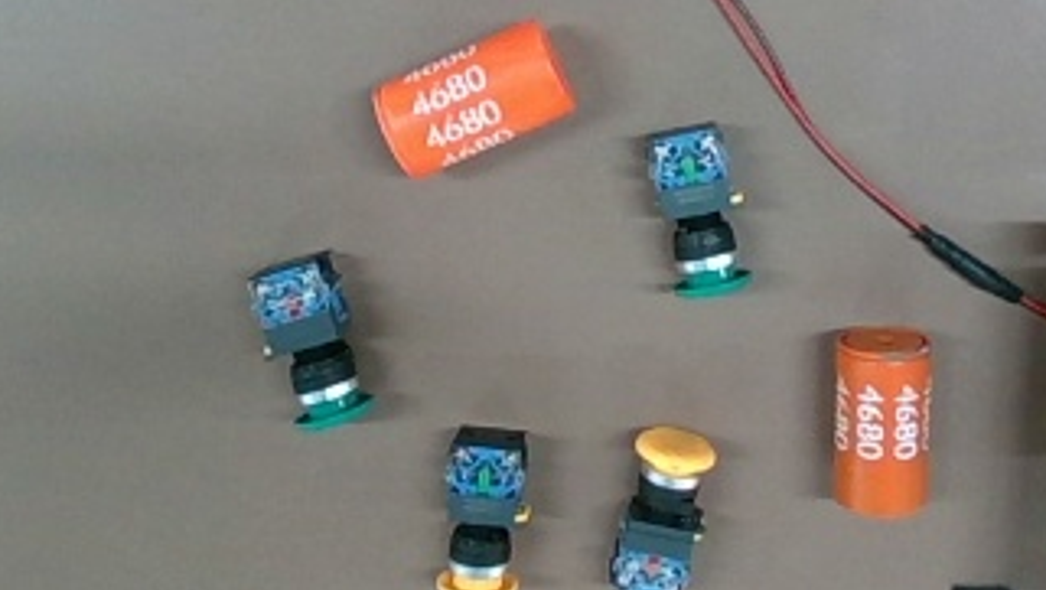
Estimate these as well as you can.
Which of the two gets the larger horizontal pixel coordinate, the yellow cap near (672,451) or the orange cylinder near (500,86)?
The yellow cap.
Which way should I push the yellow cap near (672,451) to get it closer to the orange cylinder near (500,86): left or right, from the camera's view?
Left.
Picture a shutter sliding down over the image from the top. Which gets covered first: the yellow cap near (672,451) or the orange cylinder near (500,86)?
The orange cylinder.
